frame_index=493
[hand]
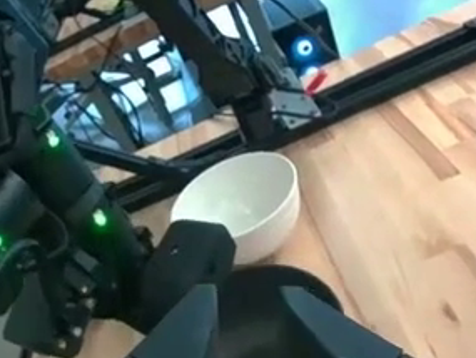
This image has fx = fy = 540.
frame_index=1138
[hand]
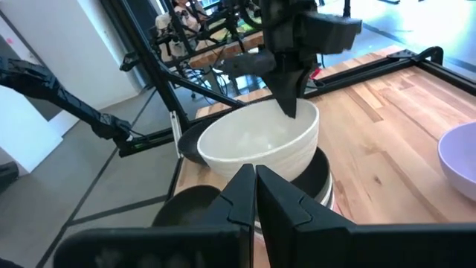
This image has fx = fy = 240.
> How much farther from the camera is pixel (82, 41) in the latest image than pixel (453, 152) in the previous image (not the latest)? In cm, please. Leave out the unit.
318.7
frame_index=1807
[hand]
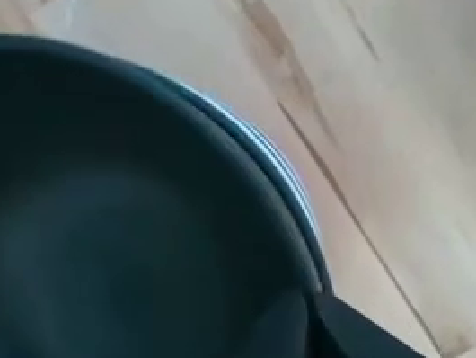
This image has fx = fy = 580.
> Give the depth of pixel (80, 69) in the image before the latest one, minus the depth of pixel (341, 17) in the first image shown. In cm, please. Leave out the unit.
70.9
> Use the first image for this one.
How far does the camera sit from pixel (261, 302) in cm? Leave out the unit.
41.6
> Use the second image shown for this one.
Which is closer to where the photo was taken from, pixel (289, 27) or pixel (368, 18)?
pixel (289, 27)
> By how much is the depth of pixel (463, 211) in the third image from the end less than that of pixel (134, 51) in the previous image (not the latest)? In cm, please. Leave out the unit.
12.4
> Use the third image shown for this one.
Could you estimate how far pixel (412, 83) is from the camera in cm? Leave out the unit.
30.3
